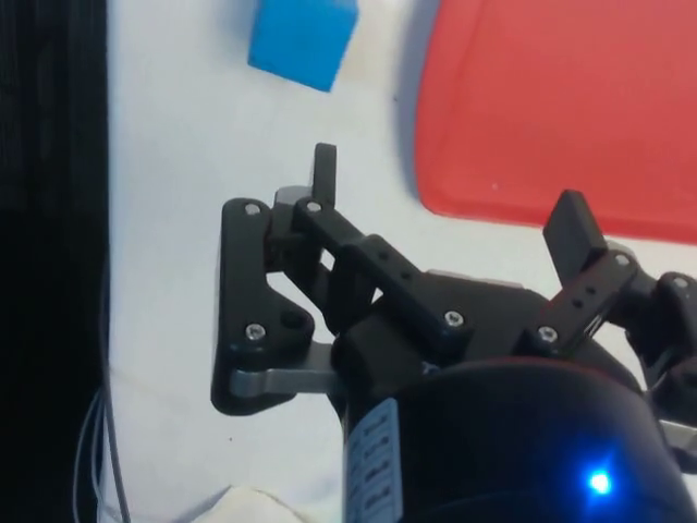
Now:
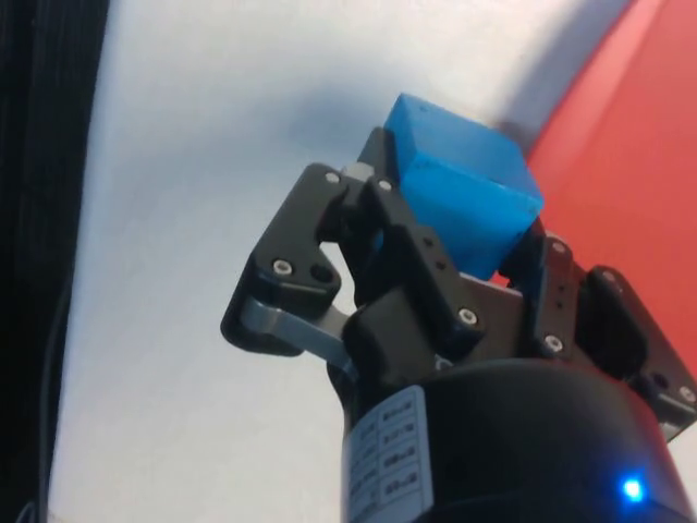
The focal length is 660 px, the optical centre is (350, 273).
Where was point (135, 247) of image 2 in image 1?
[150, 122]
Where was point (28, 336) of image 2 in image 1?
[89, 264]
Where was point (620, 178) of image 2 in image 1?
[528, 36]
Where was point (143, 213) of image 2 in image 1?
[152, 92]
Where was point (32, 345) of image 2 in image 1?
[93, 273]
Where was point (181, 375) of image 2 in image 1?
[198, 233]
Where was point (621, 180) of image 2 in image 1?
[529, 37]
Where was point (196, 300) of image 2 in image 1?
[202, 166]
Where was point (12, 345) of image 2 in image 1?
[76, 273]
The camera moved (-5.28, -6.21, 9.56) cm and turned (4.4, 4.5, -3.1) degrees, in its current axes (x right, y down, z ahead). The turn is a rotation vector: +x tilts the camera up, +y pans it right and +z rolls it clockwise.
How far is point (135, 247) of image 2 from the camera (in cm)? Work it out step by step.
Same point in image 1: (150, 122)
Lens distortion: small
Without the rotation = (150, 122) rotated by (-4.4, -4.5, 3.1) degrees = (103, 159)
Shift in y = 159 - 247 = -88 px
Pixels from centre = 159 - 273 = -114 px
Depth = (focal length * move down - pixels from centre * move ahead) / shift = (660 * (-6.21) - (-114) * 9.56) / (-88) = (-4098.6 - (-1089.84)) / (-88) = -3008.76 / (-88) = 34.2 cm
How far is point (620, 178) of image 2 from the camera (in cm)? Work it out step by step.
Same point in image 1: (528, 36)
Lens distortion: small
Without the rotation = (528, 36) rotated by (-4.4, -4.5, 3.1) degrees = (481, 104)
Shift in x = 481 - 620 = -139 px
Pixels from centre = 481 - 350 = 131 px
Depth = (focal length * move right - pixels from centre * move ahead) / shift = (660 * (-5.28) - 131 * 9.56) / (-139) = (-3484.8 - 1252.36) / (-139) = -4737.16 / (-139) = 34.1 cm
